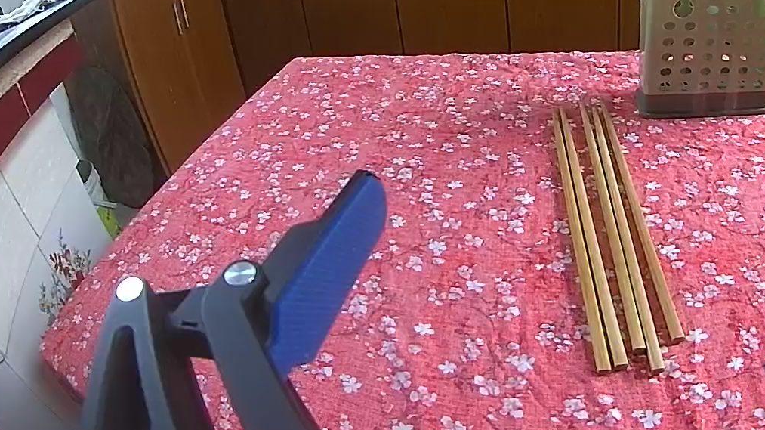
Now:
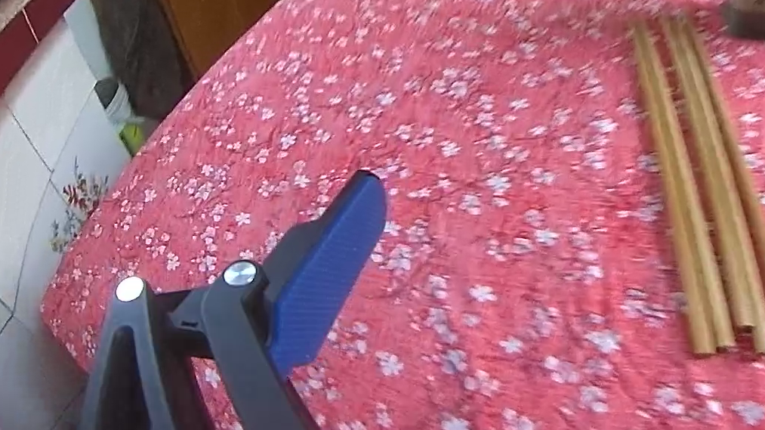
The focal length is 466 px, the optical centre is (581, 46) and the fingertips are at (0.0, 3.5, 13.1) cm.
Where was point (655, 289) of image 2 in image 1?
[564, 323]
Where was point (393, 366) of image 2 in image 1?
[353, 386]
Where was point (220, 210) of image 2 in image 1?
[208, 270]
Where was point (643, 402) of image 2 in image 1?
[555, 410]
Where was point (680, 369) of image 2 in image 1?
[585, 384]
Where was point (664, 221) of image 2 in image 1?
[572, 271]
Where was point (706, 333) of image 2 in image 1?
[606, 356]
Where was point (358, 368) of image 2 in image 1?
[325, 388]
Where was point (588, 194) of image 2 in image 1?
[510, 253]
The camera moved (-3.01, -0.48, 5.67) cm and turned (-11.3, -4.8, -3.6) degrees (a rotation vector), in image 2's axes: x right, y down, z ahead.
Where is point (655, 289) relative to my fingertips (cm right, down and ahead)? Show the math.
In image 1: (564, 323)
Lens distortion: too large to triangulate
Depth ≈ 18.0 cm
Right of the camera ≈ 3.2 cm
Down from the camera ≈ 10.5 cm
From the fingertips = (right, down, depth) - fingertips = (3.2, 10.5, 18.0) - (0.0, 3.5, 13.1) = (3.2, 7.0, 4.9) cm
If I closed now, would that point be between the fingertips? no
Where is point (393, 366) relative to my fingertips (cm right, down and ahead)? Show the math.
In image 1: (353, 386)
Lens distortion: too large to triangulate
Depth ≈ 14.3 cm
Right of the camera ≈ -7.5 cm
Down from the camera ≈ 12.9 cm
From the fingertips = (right, down, depth) - fingertips = (-7.5, 12.9, 14.3) - (0.0, 3.5, 13.1) = (-7.5, 9.4, 1.2) cm
If I closed now, would that point be between the fingertips? no
